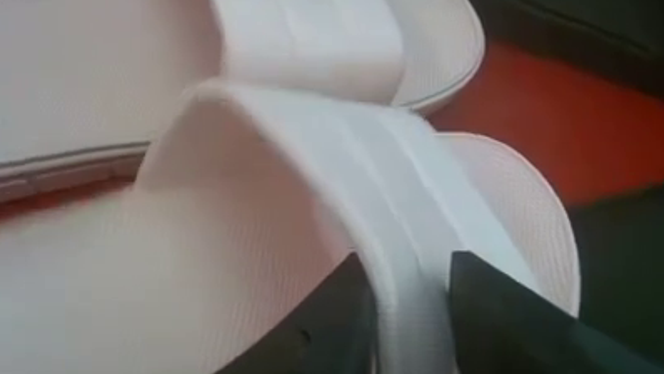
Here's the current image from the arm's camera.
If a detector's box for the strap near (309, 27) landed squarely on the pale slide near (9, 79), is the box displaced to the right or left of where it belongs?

Left

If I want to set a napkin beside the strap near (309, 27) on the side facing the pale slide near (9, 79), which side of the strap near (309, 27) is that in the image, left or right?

Left

